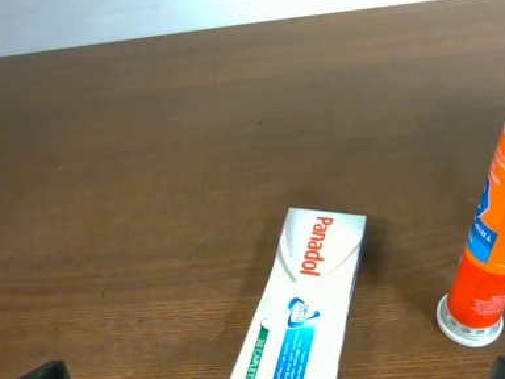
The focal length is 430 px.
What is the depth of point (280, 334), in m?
0.216
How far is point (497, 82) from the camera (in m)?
0.400
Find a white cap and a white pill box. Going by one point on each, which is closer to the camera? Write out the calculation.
White cap: pixel (474, 337), depth ≈ 22.7 cm
White pill box: pixel (284, 375), depth ≈ 20.3 cm
Comparison: 20.3 < 22.7
Closer to the camera: white pill box
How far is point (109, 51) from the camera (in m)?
0.552
